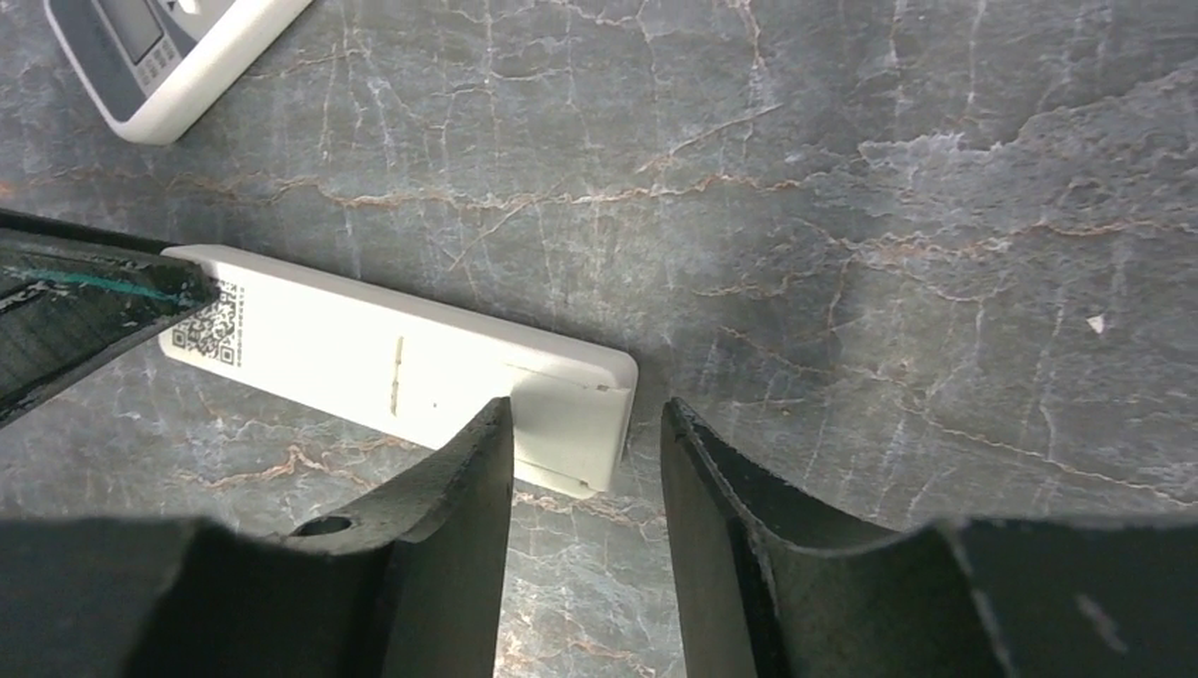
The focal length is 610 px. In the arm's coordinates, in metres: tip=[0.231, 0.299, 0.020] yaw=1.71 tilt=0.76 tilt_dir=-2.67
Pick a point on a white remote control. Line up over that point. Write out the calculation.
White remote control: pixel (160, 52)
Going straight down, the gripper lands at: (590, 408)
Offset right in the image ≈ -0.129 m
Offset up in the image ≈ 0.094 m
Image right, in the arm's axes = (cos(yaw), sin(yaw)) = (cos(1.71), sin(1.71)) = (-0.139, 0.990)
Image up, in the arm's axes = (-sin(yaw), cos(yaw)) = (-0.990, -0.139)
Move = offset right × image right + offset up × image up = -0.129 × (-0.139, 0.990) + 0.094 × (-0.990, -0.139) = (-0.075, -0.141) m
Target = tip + move = (0.231, 0.299) + (-0.075, -0.141) = (0.156, 0.158) m
Distance to move = √((-0.075)² + (-0.141)²) = 0.160 m
Lined up before the move (within 0.02 m)? 0.160 ≥ 0.02, so no
